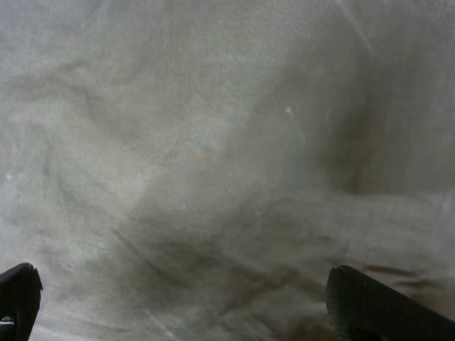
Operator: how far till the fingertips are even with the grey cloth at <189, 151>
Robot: 0.081 m
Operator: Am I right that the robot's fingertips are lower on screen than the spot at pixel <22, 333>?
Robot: no
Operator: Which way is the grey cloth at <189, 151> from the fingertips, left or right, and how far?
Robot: 0.003 m right
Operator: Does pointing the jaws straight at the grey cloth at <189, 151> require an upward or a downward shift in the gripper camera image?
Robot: up
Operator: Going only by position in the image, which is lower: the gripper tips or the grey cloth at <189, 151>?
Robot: the gripper tips
